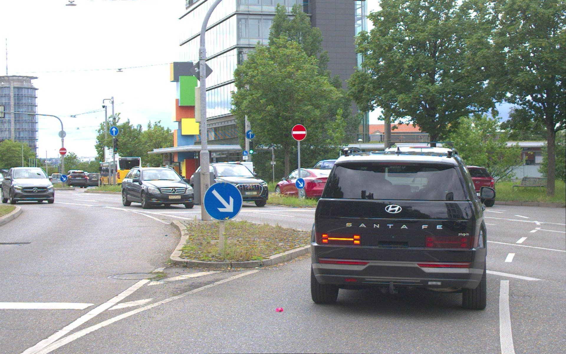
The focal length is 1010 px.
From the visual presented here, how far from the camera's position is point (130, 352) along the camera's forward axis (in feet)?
28.6

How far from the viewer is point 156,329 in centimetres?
993

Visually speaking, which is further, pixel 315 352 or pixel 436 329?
pixel 436 329

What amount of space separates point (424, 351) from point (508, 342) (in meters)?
0.86

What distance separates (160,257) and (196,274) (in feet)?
8.85

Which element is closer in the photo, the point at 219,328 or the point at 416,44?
the point at 219,328

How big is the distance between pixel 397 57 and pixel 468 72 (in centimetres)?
453

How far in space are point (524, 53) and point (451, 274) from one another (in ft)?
97.8

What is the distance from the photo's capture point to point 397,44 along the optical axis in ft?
144

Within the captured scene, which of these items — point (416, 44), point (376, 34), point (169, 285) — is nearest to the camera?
point (169, 285)

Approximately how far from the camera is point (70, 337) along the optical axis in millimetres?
9405

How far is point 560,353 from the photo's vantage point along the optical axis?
9072 mm

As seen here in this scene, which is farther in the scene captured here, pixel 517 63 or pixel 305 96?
pixel 305 96

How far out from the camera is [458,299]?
31.9ft

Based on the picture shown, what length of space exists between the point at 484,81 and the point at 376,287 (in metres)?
31.1

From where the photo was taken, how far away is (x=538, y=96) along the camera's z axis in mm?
37628

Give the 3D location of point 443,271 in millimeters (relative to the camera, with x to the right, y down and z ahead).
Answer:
(1564, 936, 9744)

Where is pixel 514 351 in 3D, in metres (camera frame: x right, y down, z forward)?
(2.07, 1.57, 8.98)

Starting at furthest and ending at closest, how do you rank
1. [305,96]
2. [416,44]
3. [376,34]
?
1. [305,96]
2. [376,34]
3. [416,44]

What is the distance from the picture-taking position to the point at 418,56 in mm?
44871

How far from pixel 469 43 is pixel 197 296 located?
106 ft

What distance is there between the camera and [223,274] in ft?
48.0

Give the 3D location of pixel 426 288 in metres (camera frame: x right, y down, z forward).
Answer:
(1.39, 1.10, 9.68)
